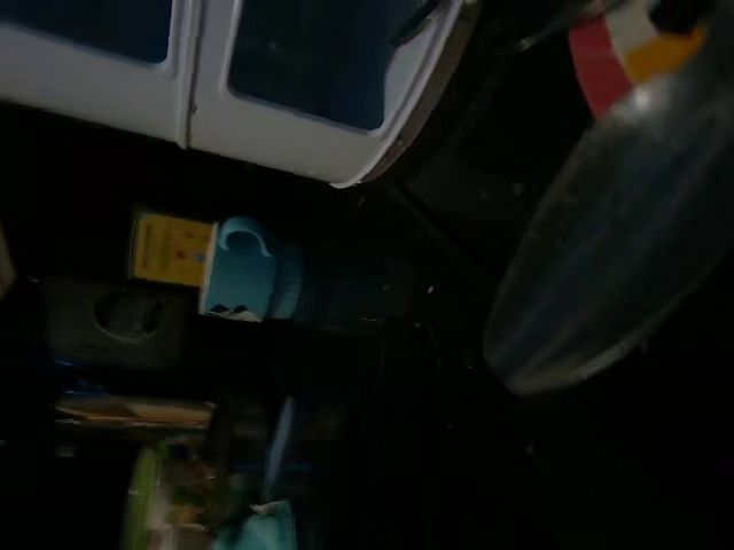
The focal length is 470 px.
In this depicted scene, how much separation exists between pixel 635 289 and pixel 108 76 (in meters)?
0.227

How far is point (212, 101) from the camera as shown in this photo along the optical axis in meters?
0.223

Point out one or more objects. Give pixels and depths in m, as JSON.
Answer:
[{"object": "blue mug", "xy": [248, 283], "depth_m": 0.412}, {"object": "yellow box", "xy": [171, 245], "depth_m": 0.508}]

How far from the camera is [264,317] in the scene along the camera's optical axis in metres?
0.428

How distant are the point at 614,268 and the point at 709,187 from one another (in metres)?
0.023

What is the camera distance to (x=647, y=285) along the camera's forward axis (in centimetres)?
9.6

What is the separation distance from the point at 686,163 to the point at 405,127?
0.547 ft

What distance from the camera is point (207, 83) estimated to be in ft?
0.697

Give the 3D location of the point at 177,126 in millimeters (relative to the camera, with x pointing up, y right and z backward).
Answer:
(74, -101, -241)

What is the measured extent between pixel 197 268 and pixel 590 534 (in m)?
0.485

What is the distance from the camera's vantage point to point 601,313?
0.325 feet

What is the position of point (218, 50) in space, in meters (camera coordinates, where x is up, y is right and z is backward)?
(0.095, -0.067, -0.202)

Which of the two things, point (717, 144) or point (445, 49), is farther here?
point (445, 49)

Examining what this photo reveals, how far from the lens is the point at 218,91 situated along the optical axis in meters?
0.217

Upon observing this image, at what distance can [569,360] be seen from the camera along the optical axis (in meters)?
0.096

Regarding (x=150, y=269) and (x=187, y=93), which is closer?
(x=187, y=93)

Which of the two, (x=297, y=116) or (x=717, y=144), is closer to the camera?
(x=717, y=144)

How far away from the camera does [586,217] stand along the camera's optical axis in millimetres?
106
